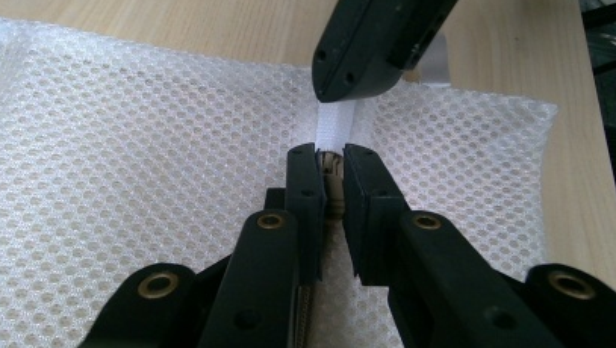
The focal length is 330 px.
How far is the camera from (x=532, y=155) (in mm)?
129

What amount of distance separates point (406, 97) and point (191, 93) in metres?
0.09

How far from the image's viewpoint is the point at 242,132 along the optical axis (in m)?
0.12

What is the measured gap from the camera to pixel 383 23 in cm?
7.7

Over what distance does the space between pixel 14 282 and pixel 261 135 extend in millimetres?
87

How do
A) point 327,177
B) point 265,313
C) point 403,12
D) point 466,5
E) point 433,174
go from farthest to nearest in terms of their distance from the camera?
point 466,5
point 433,174
point 327,177
point 403,12
point 265,313

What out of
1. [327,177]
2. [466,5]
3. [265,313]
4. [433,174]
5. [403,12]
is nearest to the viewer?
[265,313]

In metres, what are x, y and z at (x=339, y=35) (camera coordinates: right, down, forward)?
(0.008, -0.036, 0.086)

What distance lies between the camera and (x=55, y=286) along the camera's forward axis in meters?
0.10

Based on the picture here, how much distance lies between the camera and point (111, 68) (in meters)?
0.12

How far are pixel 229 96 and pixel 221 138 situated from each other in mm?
18

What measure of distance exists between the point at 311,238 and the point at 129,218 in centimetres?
7.0

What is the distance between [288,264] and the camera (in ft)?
0.17

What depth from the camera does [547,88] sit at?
142 millimetres

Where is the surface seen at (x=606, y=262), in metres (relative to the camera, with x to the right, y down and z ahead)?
(0.106, 0.032, 0.117)

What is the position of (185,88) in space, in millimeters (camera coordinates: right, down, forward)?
(-47, -33, 127)

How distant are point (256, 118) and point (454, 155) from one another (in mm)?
77

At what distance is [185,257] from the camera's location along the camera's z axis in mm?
103

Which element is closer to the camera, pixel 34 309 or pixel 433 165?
pixel 34 309

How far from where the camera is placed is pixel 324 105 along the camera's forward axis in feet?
0.41

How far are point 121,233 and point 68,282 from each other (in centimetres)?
1.9

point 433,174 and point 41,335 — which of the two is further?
point 433,174

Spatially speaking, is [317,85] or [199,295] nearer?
[199,295]
